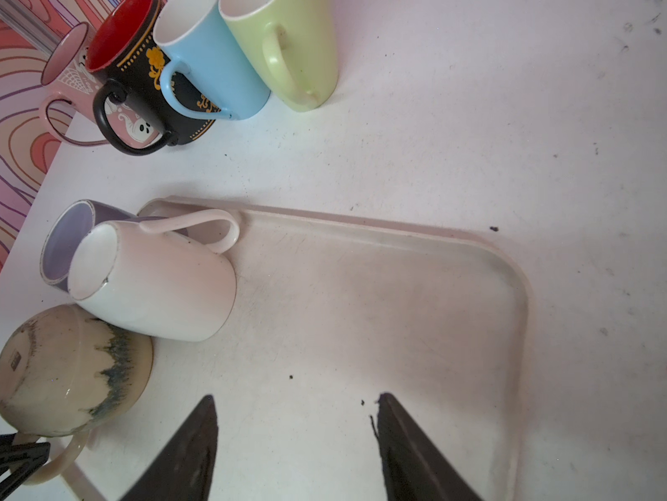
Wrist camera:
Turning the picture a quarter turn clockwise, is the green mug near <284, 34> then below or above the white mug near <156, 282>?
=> below
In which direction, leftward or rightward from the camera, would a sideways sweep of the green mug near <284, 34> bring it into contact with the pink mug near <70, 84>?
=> leftward
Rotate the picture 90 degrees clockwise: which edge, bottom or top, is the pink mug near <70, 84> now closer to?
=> top
